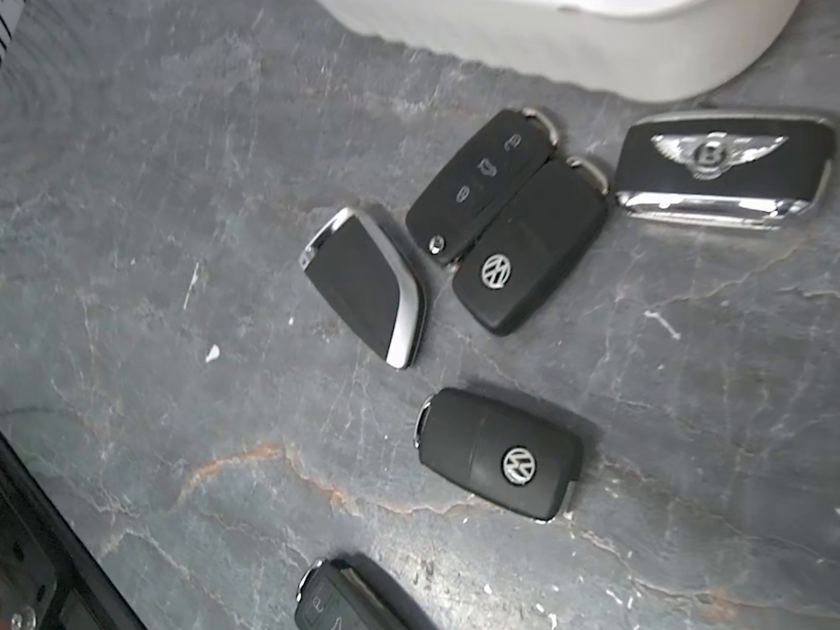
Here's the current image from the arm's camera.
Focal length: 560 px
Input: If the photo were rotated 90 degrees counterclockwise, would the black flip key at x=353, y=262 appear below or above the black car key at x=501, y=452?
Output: below
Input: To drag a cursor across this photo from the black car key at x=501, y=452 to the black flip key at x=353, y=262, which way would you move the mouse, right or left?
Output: left
